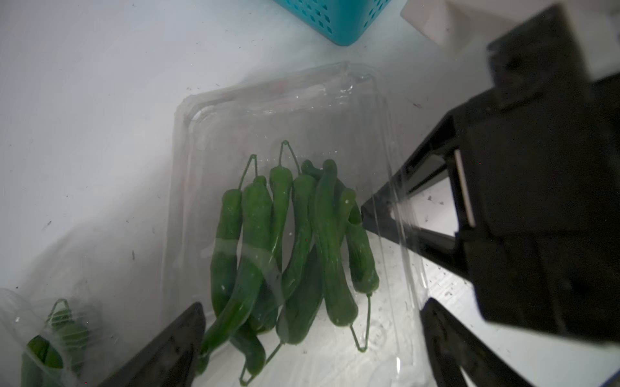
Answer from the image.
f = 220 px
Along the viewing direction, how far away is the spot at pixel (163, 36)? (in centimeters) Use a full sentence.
Relative to the camera, the spot at pixel (163, 36) sits at a depth of 24.7 centimeters.
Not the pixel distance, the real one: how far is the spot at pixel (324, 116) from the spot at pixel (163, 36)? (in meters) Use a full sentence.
The actual distance between the spot at pixel (324, 116) and the spot at pixel (163, 36) is close to 0.209 meters.
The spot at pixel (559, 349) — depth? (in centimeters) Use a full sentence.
The spot at pixel (559, 349) has a depth from the camera of 15.7 centimeters.
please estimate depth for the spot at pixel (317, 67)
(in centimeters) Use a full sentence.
The spot at pixel (317, 67) lies at roughly 21.7 centimeters from the camera.
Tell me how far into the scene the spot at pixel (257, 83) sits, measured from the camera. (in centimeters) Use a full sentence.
The z-distance from the camera to the spot at pixel (257, 83) is 22.2 centimeters.
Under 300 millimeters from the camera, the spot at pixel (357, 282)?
yes
